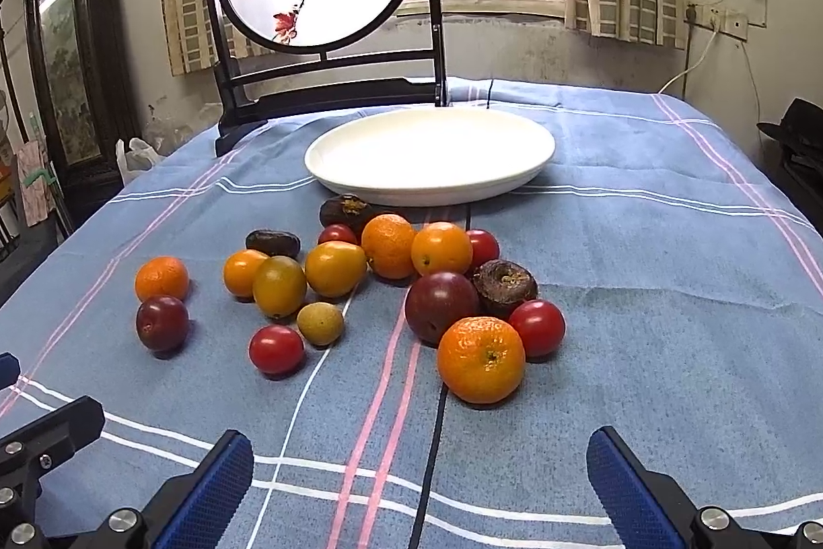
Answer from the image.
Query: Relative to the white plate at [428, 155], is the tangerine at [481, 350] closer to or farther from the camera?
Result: closer
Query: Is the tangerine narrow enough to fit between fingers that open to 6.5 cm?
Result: yes
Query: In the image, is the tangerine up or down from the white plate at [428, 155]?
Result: down
